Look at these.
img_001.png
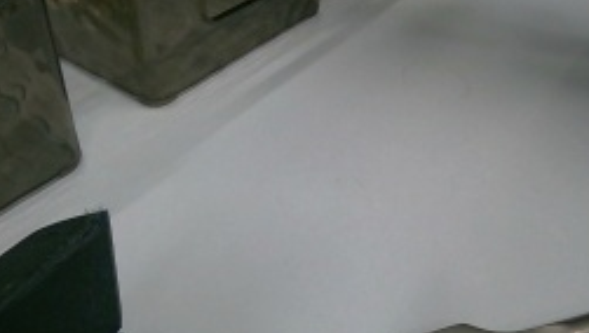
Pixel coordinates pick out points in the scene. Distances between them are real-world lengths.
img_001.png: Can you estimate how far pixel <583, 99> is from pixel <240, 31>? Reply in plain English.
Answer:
The distance is about 20.5 centimeters.
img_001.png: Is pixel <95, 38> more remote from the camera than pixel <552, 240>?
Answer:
Yep
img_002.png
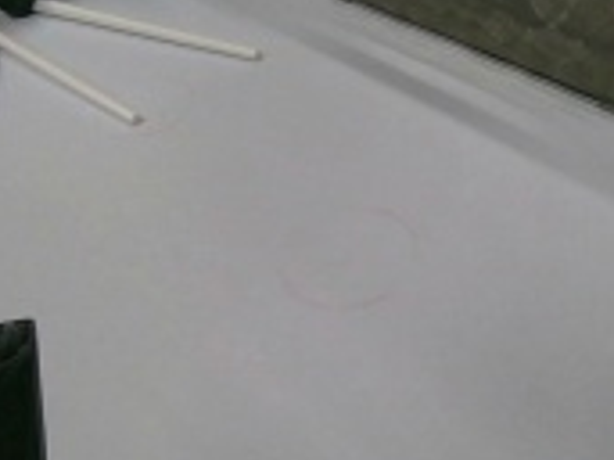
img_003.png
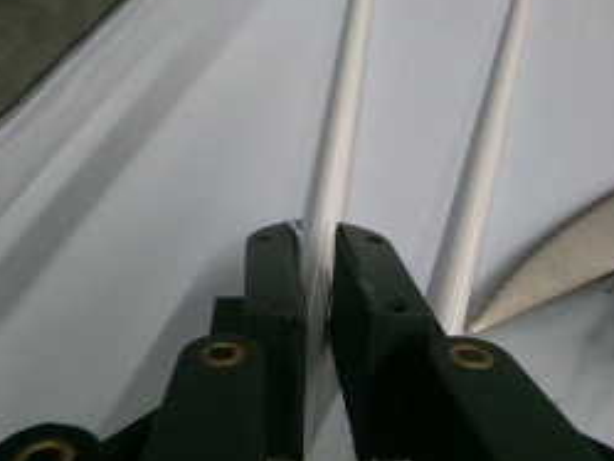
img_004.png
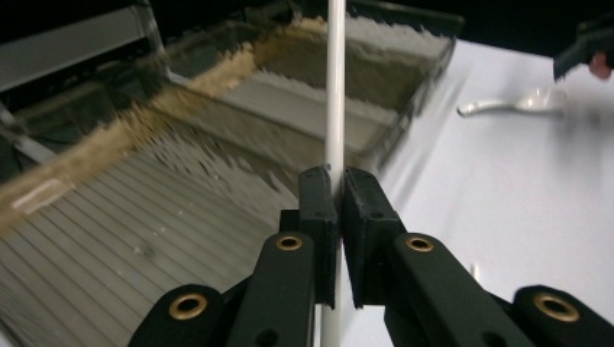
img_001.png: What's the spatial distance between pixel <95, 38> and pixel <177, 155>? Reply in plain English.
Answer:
That's roughly 7.2 centimeters.
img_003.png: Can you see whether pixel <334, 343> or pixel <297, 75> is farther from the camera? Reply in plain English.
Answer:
Pixel <297, 75> is further.
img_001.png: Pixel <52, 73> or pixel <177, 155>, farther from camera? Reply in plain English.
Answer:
The more distant is pixel <177, 155>.
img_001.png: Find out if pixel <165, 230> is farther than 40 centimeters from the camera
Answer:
Nope
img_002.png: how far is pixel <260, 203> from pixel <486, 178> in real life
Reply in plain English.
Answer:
My estimate is 6.9 centimeters.
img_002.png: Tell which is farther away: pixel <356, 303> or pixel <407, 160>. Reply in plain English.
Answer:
Pixel <407, 160> lies farther out.
